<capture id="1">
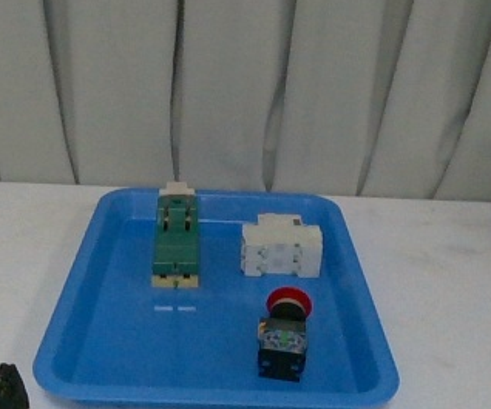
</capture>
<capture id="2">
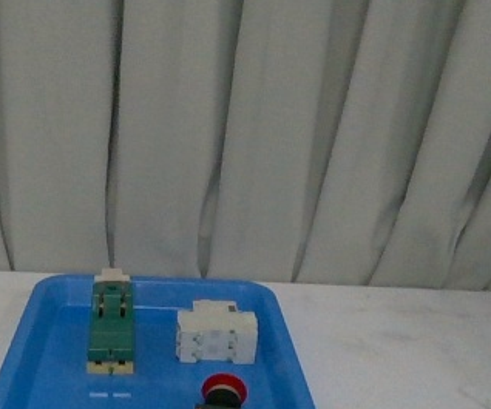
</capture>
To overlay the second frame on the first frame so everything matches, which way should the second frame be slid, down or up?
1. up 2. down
1
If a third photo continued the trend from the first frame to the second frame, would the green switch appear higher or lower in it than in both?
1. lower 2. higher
1
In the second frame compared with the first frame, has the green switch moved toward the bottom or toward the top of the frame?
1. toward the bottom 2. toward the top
1
